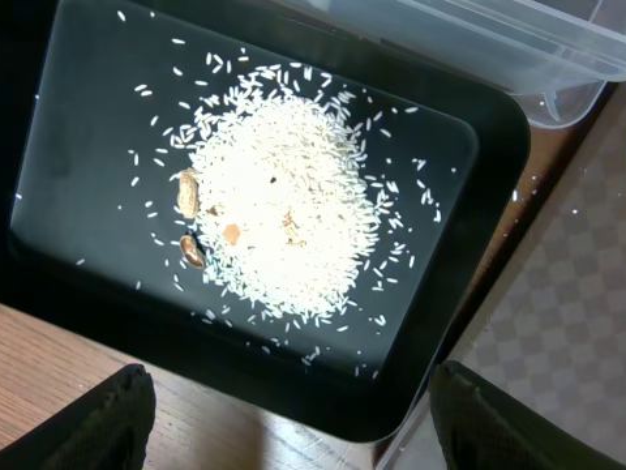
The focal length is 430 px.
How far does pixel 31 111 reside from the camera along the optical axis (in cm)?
24.2

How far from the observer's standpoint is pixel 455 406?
0.257 ft

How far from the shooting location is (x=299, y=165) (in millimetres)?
237

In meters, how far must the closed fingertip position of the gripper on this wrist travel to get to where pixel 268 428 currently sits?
0.203

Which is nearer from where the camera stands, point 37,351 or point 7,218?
point 7,218

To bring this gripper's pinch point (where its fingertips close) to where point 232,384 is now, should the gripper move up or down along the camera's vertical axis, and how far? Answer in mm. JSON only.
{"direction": "down", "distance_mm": 48}

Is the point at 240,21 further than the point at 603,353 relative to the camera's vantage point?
No

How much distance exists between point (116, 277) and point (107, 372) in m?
0.069

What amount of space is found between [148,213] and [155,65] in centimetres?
8.5

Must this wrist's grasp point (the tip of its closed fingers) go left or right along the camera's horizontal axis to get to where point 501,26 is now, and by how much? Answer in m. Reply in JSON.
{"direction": "right", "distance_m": 0.071}

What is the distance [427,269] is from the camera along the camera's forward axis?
0.246m

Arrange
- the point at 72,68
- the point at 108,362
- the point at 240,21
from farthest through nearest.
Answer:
1. the point at 108,362
2. the point at 72,68
3. the point at 240,21

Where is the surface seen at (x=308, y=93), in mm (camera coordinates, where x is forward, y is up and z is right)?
(231, 77, -3)

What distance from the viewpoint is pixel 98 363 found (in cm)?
27.2

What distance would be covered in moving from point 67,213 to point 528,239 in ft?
0.890

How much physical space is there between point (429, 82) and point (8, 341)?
308 millimetres

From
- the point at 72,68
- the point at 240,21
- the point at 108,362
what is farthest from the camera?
the point at 108,362

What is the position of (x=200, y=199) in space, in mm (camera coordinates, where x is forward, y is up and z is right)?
(244, 21, -66)

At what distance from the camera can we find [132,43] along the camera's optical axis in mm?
232

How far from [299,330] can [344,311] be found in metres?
0.030

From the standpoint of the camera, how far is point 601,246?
0.238 metres

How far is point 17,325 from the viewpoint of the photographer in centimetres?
27.0

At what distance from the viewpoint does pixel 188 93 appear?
9.25 inches

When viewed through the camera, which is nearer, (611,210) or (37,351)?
(611,210)

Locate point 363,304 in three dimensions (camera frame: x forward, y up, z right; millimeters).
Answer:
(252, -41, 29)

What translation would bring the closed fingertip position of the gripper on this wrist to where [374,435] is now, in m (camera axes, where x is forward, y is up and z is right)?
(0.130, -0.072, 0.039)
